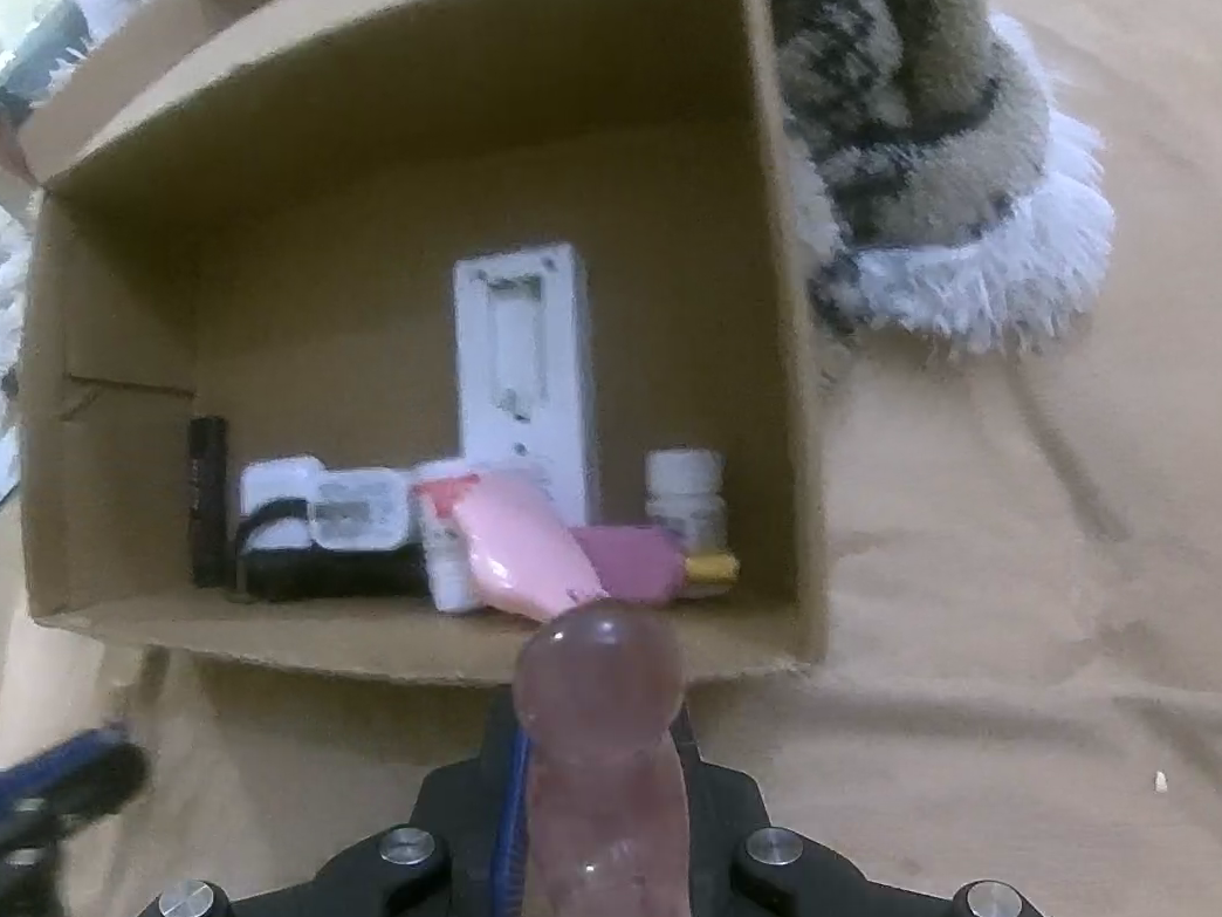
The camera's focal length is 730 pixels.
1. For the pink bottle at (x=618, y=829) and the white bottle at (x=684, y=474), which is farther from the camera?
A) the white bottle
B) the pink bottle
A
2. How far should the jaws open to grab the white bottle at (x=684, y=474)?
A) 23 mm
B) 43 mm
C) 80 mm
D) 12 mm
A
3. Report the depth value at the cardboard box at (x=508, y=41).
A) 167 mm
B) 87 mm
A
